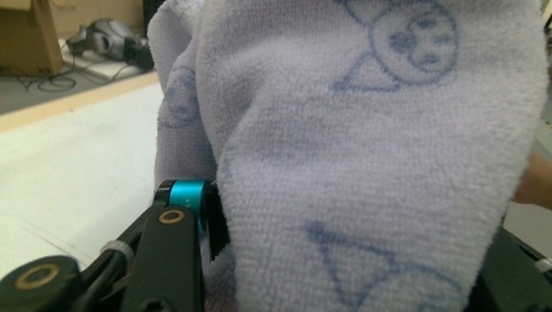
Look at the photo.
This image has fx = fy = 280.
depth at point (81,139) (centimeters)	29.9
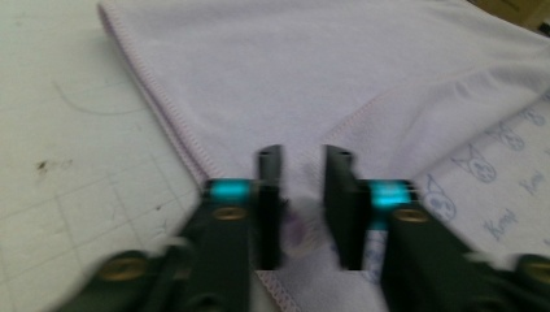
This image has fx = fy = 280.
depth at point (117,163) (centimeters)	12.8
